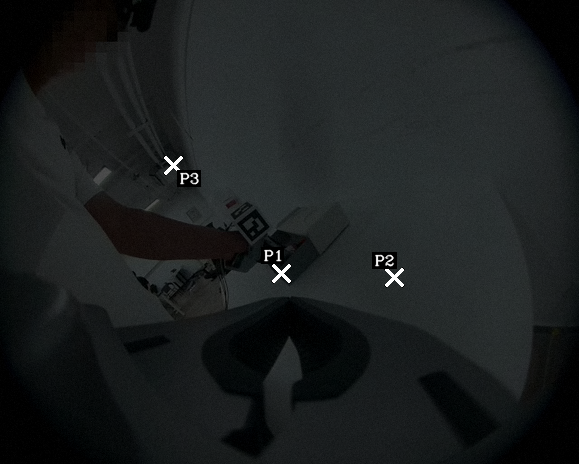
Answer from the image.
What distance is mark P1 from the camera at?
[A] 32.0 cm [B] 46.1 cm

[A]

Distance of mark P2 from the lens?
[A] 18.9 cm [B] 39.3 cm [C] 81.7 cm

[A]

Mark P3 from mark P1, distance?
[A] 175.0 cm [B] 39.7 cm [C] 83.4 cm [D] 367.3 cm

[D]

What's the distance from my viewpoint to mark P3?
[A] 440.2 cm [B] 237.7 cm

[B]

